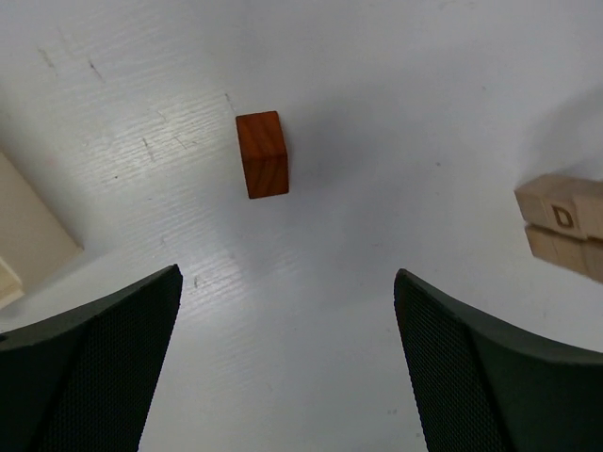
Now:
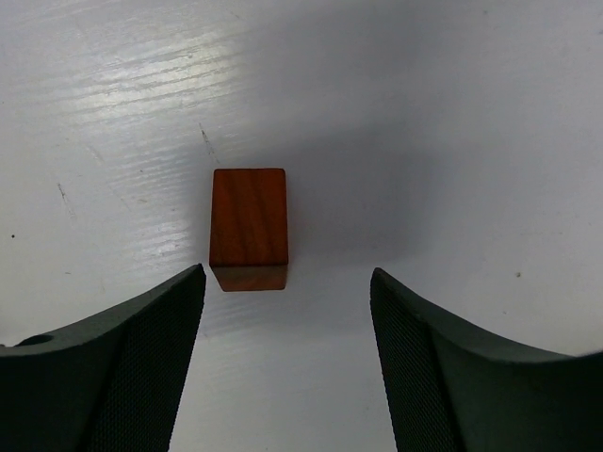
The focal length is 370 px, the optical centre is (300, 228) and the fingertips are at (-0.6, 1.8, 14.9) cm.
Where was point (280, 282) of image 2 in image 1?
[284, 182]
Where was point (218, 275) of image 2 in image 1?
[247, 175]
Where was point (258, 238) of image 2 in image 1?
[269, 145]
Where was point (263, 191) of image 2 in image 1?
[266, 123]
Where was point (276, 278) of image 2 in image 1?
[282, 176]
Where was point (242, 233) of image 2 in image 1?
[258, 144]
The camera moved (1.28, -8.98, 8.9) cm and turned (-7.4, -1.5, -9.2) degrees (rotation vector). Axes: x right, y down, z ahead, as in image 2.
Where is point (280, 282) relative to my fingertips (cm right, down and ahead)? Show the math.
Same point in image 1: (284, 182)
Lens distortion: small
Corrected for the turn = (284, 182) rotated by (7.4, 1.5, 9.2) degrees = (305, 131)
Shift in y = 131 − 282 = -151 px
Pixels from centre = 131 − 228 = -97 px
Depth = (focal length × move down − pixels from centre × move ahead) ÷ shift = (370 × (-8.98) − (-97) × 8.9) ÷ (-151) = (-3322.6 − (-863.3)) ÷ (-151) = -2459.3 ÷ (-151) = 16.3 cm
Right of the camera = (x − centre x) × depth ÷ focal length = (280 − 300) × 16.3 ÷ 370 = -0.9 cm
Down from the camera = (y − centre y) × depth ÷ focal length = (282 − 228) × 16.3 ÷ 370 = 2.4 cm
From the fingertips = (right, down, depth) − fingertips = (-0.9, 2.4, 16.3) − (-0.6, 1.8, 14.9) = (-0.3, 0.6, 1.4) cm
Would closing now pinch that exact spot? maybe
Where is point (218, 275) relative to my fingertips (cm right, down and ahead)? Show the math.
Same point in image 1: (247, 175)
Lens distortion: small
Corrected for the turn = (247, 175) rotated by (7.4, 1.5, 9.2) degrees = (269, 118)
Shift in y = 118 − 275 = -157 px
Pixels from centre = 118 − 228 = -110 px
Depth = (focal length × move down − pixels from centre × move ahead) ÷ shift = (370 × (-8.98) − (-110) × 8.9) ÷ (-157) = (-3322.6 − (-979)) ÷ (-157) = -2343.6 ÷ (-157) = 14.9 cm
Right of the camera = (x − centre x) × depth ÷ focal length = (218 − 300) × 14.9 ÷ 370 = -3.3 cm
Down from the camera = (y − centre y) × depth ÷ focal length = (275 − 228) × 14.9 ÷ 370 = 1.9 cm
From the fingertips = (right, down, depth) − fingertips = (-3.3, 1.9, 14.9) − (-0.6, 1.8, 14.9) = (-2.7, 0.1, 0.0) cm
Would closing now pinch that exact spot? maybe
